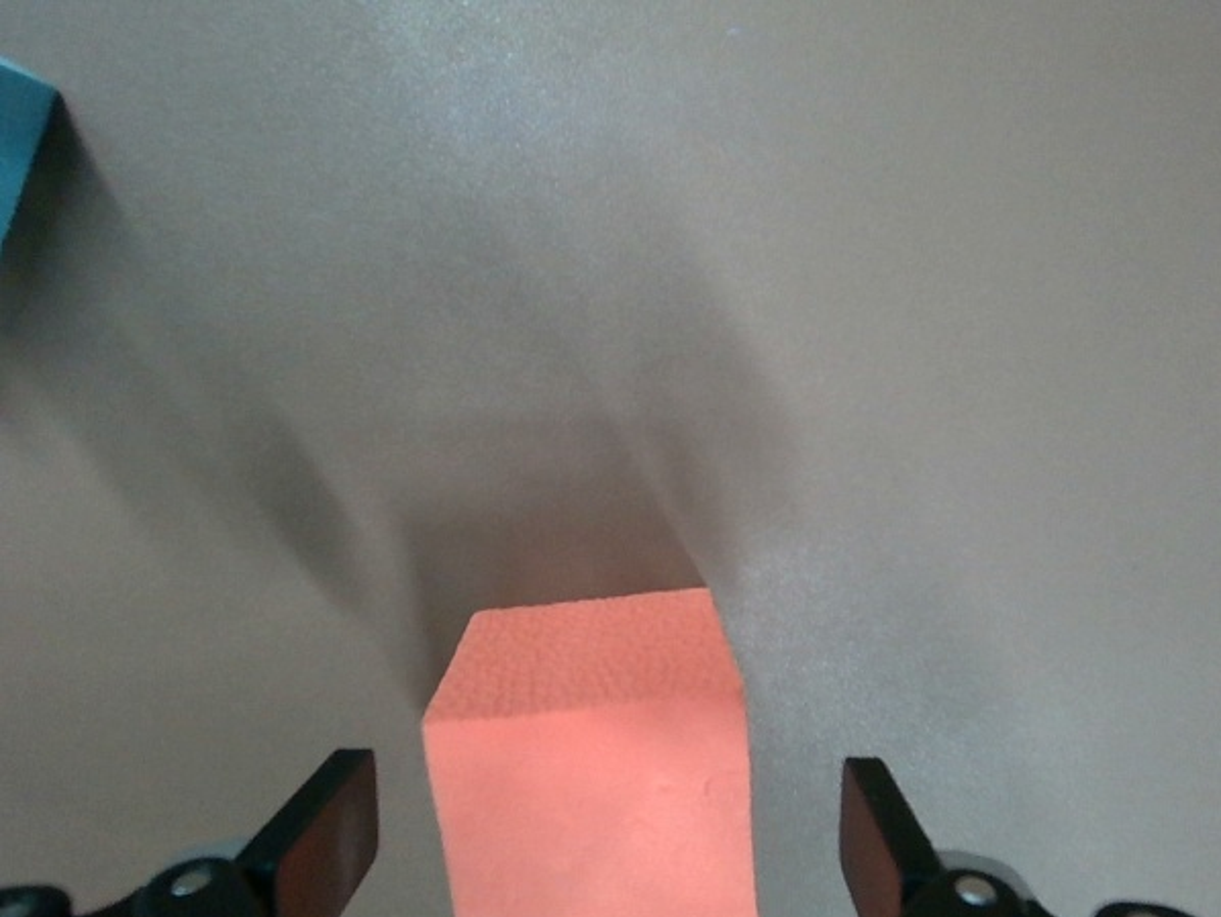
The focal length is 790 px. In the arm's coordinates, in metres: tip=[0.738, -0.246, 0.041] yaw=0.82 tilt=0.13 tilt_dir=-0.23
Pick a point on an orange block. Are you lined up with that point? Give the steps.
Orange block: pixel (593, 797)
Where the gripper would land: (610, 798)
Offset right in the image ≈ -0.003 m
Offset up in the image ≈ 0.009 m
Image right, in the arm's axes = (cos(yaw), sin(yaw)) = (cos(0.82), sin(0.82)) = (0.682, 0.731)
Image up, in the arm's axes = (-sin(yaw), cos(yaw)) = (-0.731, 0.682)
Move = offset right · image right + offset up · image up = -0.003 · (0.682, 0.731) + 0.009 · (-0.731, 0.682) = (-0.009, 0.004) m
Goal = tip + move = (0.738, -0.246) + (-0.009, 0.004) = (0.729, -0.242) m
Length of the move = √((-0.009)² + 0.004²) = 0.010 m
Lined up (within 0.02 m)? 0.010 < 0.02, so yes
